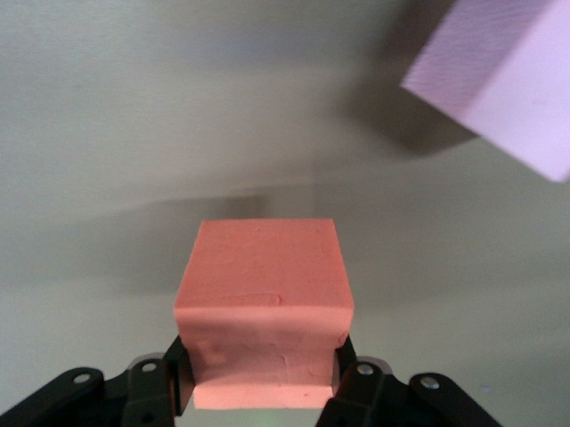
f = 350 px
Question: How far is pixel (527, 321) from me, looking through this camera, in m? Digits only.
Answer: 0.315

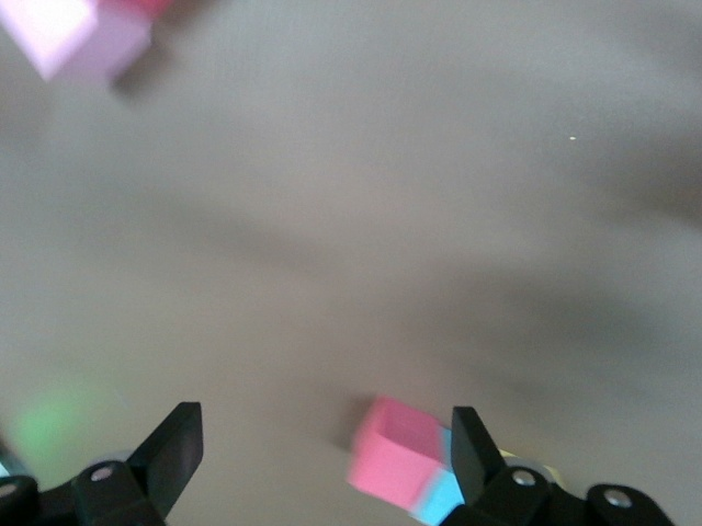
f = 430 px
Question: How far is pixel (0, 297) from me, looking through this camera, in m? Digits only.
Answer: 0.426

